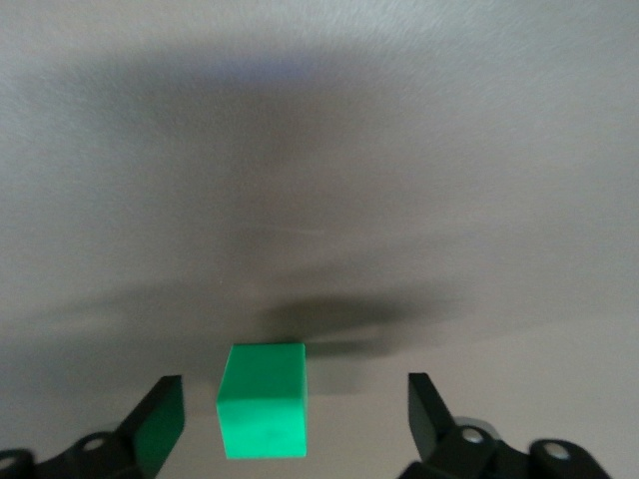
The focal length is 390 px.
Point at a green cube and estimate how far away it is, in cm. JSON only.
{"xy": [262, 400], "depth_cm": 15.6}
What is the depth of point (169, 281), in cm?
17.1
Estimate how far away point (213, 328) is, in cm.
18.2
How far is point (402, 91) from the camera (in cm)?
13.8
